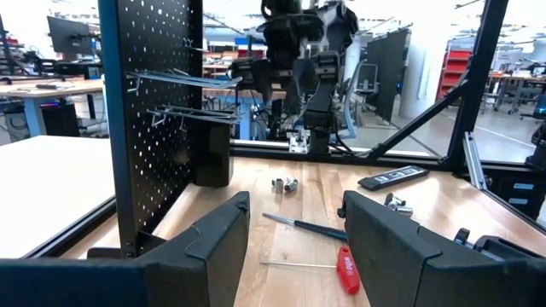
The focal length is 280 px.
> How much depth separates point column 213, row 228 from point column 61, row 118, in inches? No need to be exact. Just the number.
103
> How much depth separates point column 24, row 249 from point column 64, row 92, in inches? No need to be exact. Just the number.
61
> How much depth separates point column 350, row 176 from point column 28, row 57, in inches? No need to be exact. Just the number.
84
> Guess how far point column 54, row 163 is from the lens. Use inches. No need to be exact. Just the number.
27
